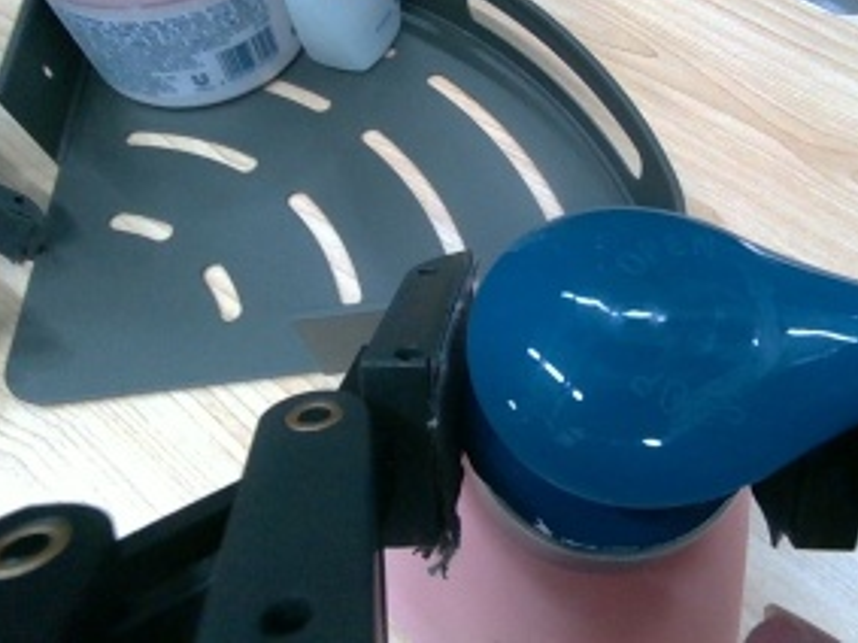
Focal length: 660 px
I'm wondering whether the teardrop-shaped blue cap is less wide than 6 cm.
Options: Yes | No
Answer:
Yes
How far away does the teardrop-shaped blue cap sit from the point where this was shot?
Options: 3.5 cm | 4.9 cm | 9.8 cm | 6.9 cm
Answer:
6.9 cm
